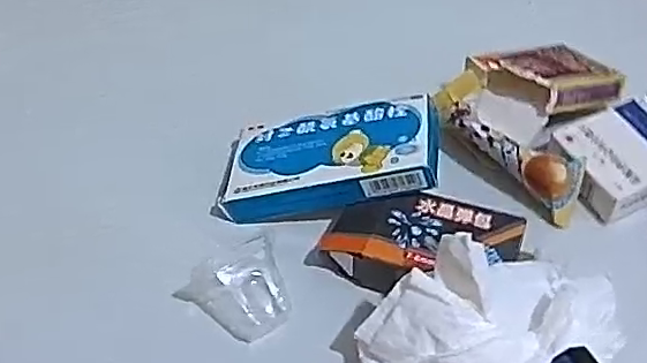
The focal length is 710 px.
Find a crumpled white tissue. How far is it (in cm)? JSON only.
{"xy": [480, 331], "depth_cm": 27.8}
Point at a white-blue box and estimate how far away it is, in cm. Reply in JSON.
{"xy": [626, 153], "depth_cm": 36.2}
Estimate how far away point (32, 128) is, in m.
0.453
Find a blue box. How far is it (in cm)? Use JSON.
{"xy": [330, 157], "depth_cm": 36.0}
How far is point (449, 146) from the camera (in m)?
0.408
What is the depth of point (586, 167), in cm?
35.9
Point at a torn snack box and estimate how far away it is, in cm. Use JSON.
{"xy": [514, 119], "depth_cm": 40.2}
